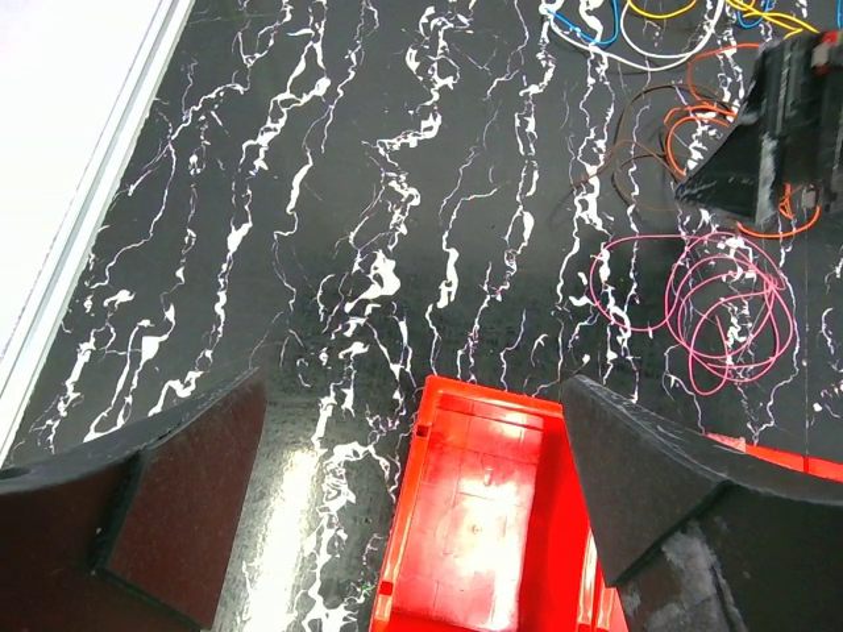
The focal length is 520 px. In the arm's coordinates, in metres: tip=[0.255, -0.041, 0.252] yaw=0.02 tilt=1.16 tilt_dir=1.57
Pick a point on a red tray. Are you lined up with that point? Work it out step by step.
Red tray: pixel (490, 552)
Going straight down, the gripper lands at: (402, 442)
Error right in the image ≈ 0.063 m
Error up in the image ≈ -0.076 m
Image right, in the arm's axes = (cos(yaw), sin(yaw)) = (cos(0.02), sin(0.02)) = (1.000, 0.020)
Image up, in the arm's axes = (-sin(yaw), cos(yaw)) = (-0.020, 1.000)
Move = error right · image right + error up · image up = 0.063 · (1.000, 0.020) + (-0.076) · (-0.020, 1.000) = (0.065, -0.075) m
New position = tip + move = (0.255, -0.041) + (0.065, -0.075) = (0.320, -0.116) m
Distance to move = √(0.065² + (-0.075)²) = 0.099 m
Lined up (within 0.02 m)? 0.099 ≥ 0.02, so no
